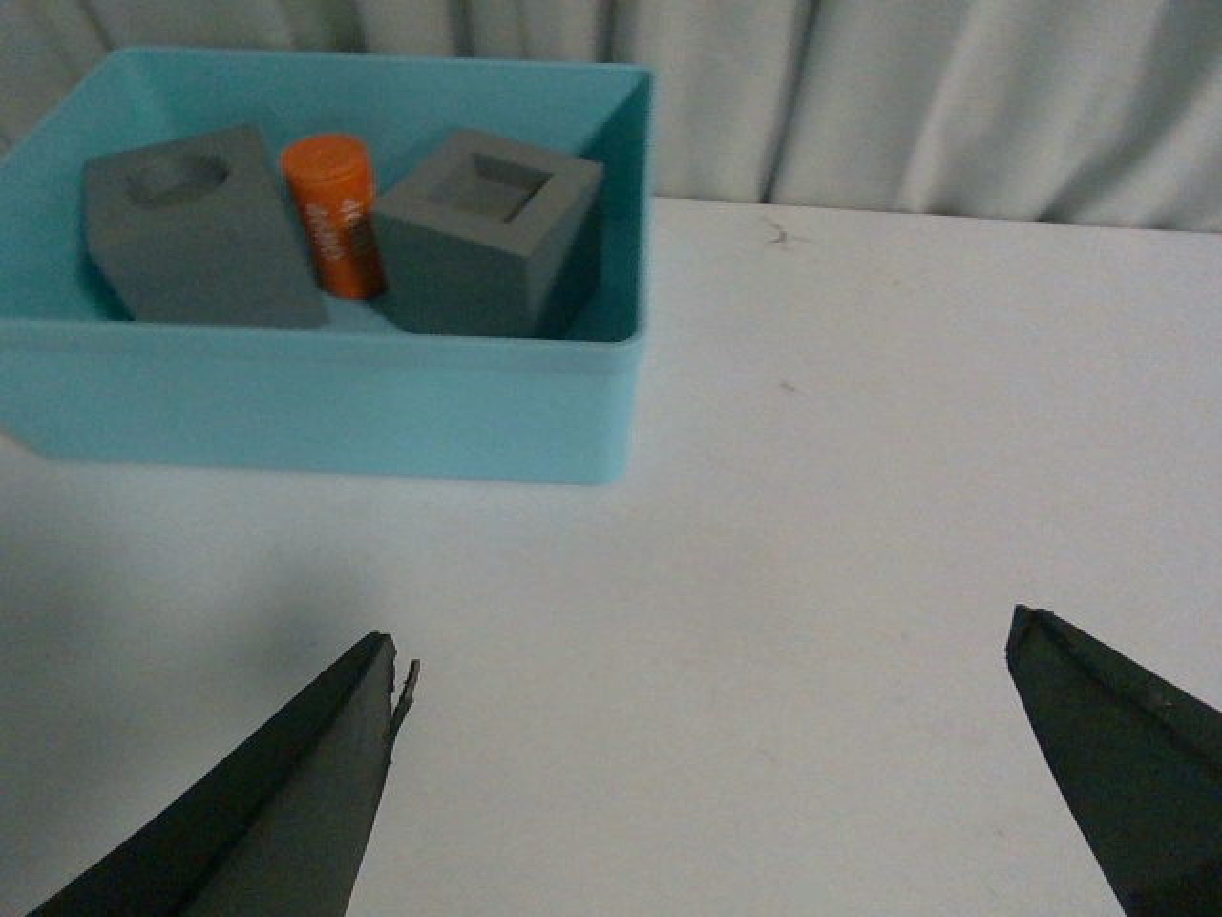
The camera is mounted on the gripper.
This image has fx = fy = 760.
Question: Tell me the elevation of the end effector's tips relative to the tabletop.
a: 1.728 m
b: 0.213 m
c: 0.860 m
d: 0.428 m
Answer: b

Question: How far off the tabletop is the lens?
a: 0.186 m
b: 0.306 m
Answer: b

